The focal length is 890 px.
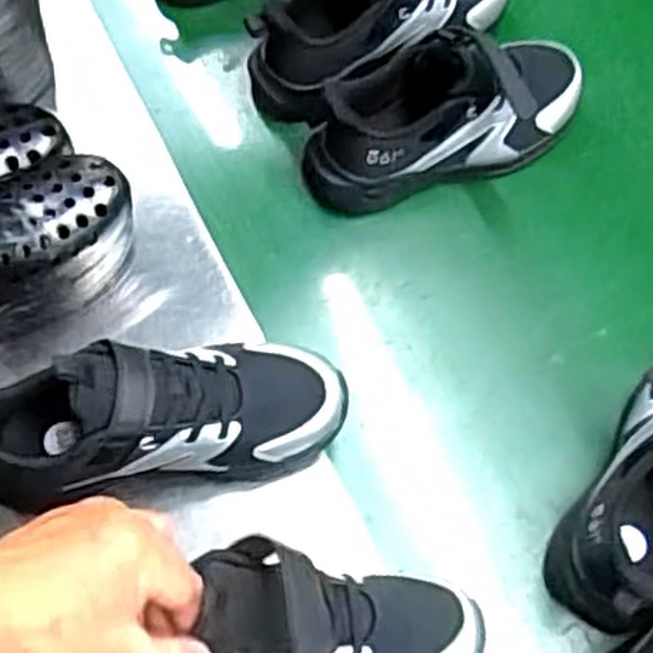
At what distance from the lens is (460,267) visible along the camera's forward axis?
26.15 inches

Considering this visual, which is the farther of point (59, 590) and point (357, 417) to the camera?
point (357, 417)

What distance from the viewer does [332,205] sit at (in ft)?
2.224

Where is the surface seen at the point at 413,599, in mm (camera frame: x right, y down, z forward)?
(49, 151, 497)

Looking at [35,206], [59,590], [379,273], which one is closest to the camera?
[59,590]

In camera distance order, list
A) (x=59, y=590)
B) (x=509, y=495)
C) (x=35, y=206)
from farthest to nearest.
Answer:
(x=509, y=495), (x=35, y=206), (x=59, y=590)

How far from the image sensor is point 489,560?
0.591 meters

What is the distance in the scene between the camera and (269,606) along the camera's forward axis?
464 millimetres

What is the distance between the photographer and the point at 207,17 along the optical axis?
75.4 centimetres

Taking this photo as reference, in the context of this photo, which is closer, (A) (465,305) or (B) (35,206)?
(B) (35,206)

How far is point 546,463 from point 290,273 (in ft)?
0.767

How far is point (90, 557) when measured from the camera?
39.1 centimetres

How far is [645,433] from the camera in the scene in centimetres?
56.2

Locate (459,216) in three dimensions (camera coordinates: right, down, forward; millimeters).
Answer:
(101, -84, 673)

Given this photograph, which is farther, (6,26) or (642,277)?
(642,277)

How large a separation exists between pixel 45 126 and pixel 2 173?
0.143ft

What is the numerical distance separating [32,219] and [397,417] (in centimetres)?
28.1

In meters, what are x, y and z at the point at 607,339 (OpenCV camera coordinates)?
(0.203, 0.009, 0.637)

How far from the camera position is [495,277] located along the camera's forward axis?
65.9cm

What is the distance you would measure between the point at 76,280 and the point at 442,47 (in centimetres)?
28.6

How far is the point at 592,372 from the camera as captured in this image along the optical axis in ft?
2.069

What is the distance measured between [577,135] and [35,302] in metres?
0.428

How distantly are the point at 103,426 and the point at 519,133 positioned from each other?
1.219 feet
